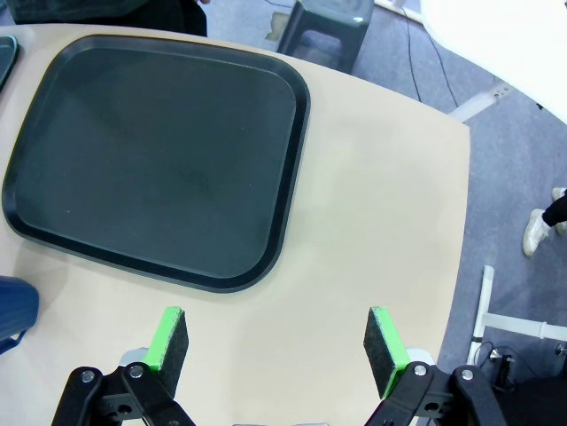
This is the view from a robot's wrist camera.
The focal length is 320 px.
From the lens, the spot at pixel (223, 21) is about 127 centimetres away.
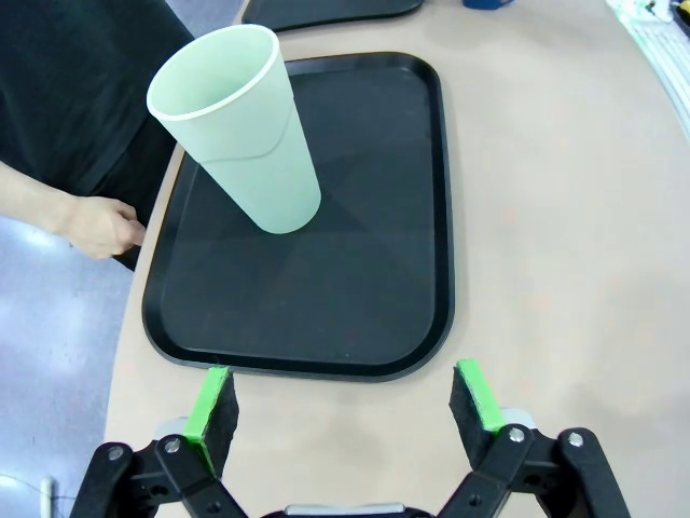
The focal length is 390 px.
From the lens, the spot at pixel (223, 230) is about 35 centimetres away.
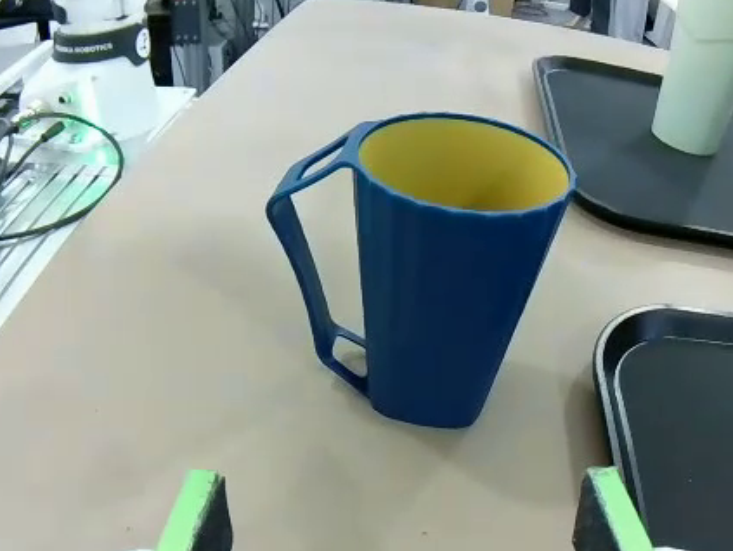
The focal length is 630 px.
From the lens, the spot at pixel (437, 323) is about 22 centimetres away.
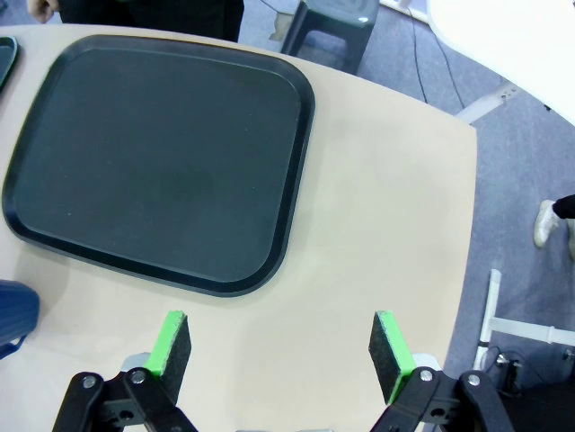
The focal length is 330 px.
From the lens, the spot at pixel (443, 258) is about 36 centimetres away.
